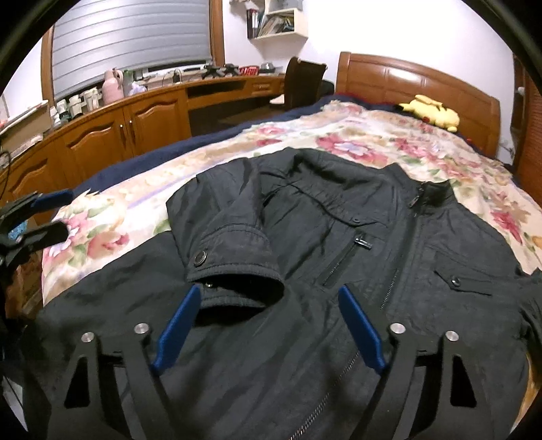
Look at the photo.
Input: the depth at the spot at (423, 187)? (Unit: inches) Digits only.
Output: 13.4
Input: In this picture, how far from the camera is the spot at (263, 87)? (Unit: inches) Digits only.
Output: 56.0
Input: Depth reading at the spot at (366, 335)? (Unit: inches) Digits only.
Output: 2.9
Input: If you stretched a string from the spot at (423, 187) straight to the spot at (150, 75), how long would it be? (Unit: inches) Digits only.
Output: 66.7
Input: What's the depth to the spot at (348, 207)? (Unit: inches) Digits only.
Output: 11.6
